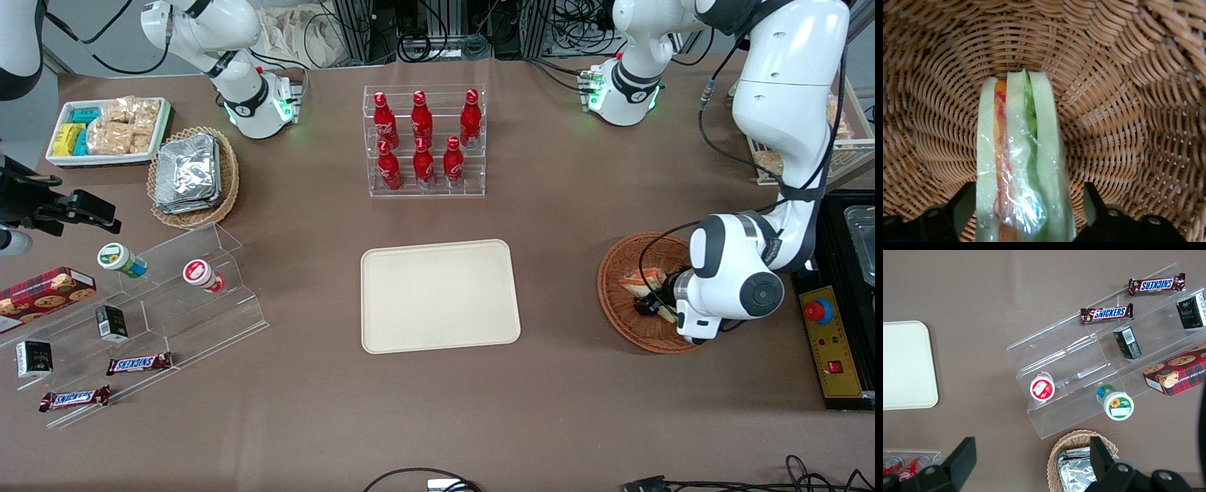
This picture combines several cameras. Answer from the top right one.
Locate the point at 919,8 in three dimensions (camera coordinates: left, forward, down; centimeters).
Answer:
(8.0, 12.3, -7.3)

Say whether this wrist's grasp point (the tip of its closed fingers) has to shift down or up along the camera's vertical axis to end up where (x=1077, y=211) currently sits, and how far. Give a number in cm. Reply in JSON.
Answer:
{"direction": "down", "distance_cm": 3.9}

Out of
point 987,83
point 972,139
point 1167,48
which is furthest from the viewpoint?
point 972,139

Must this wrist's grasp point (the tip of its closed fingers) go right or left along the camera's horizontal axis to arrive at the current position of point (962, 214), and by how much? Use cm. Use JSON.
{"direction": "left", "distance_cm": 4.2}

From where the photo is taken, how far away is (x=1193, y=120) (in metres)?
0.11

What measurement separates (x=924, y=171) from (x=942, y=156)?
0.03m

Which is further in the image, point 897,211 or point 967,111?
point 897,211

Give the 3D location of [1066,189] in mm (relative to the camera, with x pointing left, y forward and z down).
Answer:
(-13, 119, 40)

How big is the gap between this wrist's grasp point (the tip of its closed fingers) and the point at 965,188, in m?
0.05

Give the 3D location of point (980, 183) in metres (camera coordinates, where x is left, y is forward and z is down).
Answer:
(0.036, 0.107, 0.033)

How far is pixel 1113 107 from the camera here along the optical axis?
14.8 cm

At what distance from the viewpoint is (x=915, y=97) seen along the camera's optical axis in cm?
17.2

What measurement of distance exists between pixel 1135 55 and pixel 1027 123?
0.08 meters

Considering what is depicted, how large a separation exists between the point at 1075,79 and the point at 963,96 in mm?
93

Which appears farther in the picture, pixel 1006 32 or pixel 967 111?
pixel 967 111

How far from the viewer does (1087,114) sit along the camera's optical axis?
0.15m

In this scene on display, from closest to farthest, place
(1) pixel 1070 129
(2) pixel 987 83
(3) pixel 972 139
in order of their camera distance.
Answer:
1. (2) pixel 987 83
2. (1) pixel 1070 129
3. (3) pixel 972 139

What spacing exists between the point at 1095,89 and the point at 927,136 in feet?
0.53

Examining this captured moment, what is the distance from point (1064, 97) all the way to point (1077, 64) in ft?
0.09

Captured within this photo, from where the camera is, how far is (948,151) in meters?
0.19

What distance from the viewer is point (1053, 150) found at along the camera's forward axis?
0.365 feet

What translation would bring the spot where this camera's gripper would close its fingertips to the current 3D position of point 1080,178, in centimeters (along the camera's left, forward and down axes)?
(-4.4, 1.6, -0.2)

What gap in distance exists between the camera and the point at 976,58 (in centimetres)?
15.1

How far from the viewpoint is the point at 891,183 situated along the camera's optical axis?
0.614 ft

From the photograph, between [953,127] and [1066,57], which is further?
[953,127]

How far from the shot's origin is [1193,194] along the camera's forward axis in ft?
0.43

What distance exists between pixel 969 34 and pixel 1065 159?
0.11m
